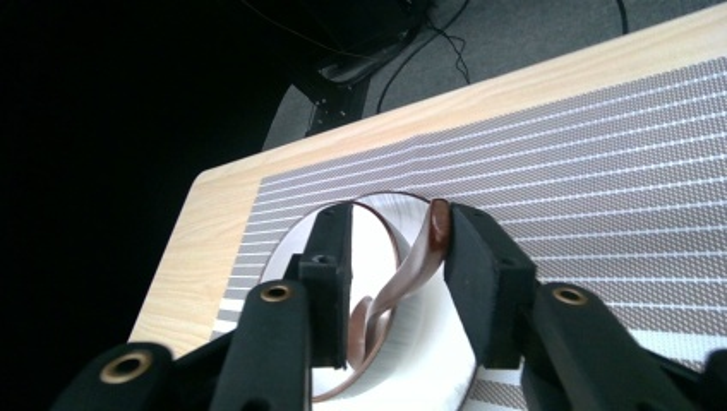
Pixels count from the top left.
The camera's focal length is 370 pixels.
Comparing how far the spot at pixel (180, 182) and the spot at pixel (602, 52) are from the camera, the nearer is the spot at pixel (602, 52).
Comparing how far the spot at pixel (139, 185) and the spot at pixel (414, 375) are from the camera, the nearer is the spot at pixel (414, 375).
Comparing how far the spot at pixel (204, 110) and the spot at pixel (146, 338) are from the camera, the nearer is the spot at pixel (146, 338).
The distance between the lens and the spot at pixel (448, 19) is 144.7 cm.
